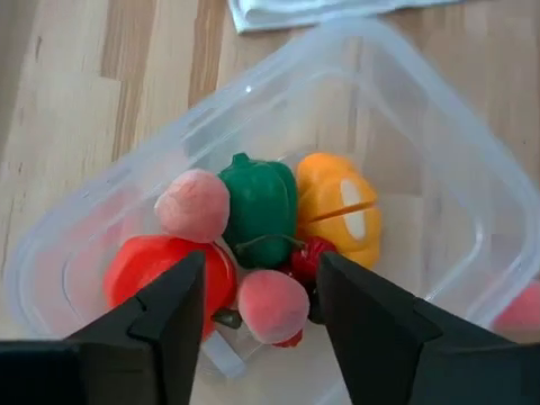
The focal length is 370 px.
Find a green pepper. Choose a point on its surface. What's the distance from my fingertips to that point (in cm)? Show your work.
Where the fingertips would meet: at (269, 270), depth ~ 11.0 cm
Green pepper: at (258, 203), depth ~ 17.0 cm
Ahead = object depth - fingertip depth = 17.0 - 11.0 = 6.0 cm
Right of the fingertips ~ 0.1 cm
Down from the fingertips ~ -2.1 cm
Straight-line distance = sqrt(ahead**2 + right**2 + down**2) = sqrt(6.0**2 + 0.1**2 + (-2.1)**2) = 6.4 cm
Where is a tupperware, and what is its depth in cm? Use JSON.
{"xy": [503, 214], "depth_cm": 22.2}
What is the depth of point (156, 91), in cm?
21.9
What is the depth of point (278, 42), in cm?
23.0
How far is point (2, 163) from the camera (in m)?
0.206
